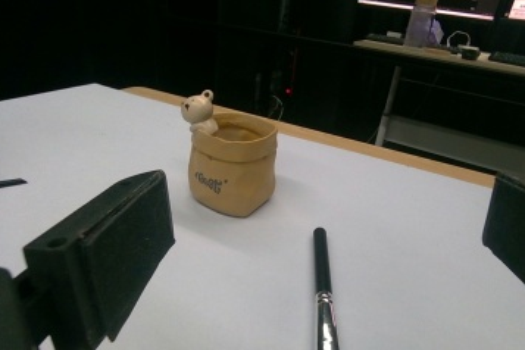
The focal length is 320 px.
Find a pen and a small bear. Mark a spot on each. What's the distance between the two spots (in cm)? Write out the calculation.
Pen: pixel (324, 284), depth ≈ 22.2 cm
Small bear: pixel (197, 109), depth ≈ 26.7 cm
Gap in the image plane ≈ 16.6 cm
Depth gap = 26.7 − 22.2 = 4.5 cm
Total distance = √(gap in the image plane² + depth gap²) = √(16.6² + 4.5²) = 17.2 cm
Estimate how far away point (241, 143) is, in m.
0.26
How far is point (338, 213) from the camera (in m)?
0.32
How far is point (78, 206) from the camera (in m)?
0.29
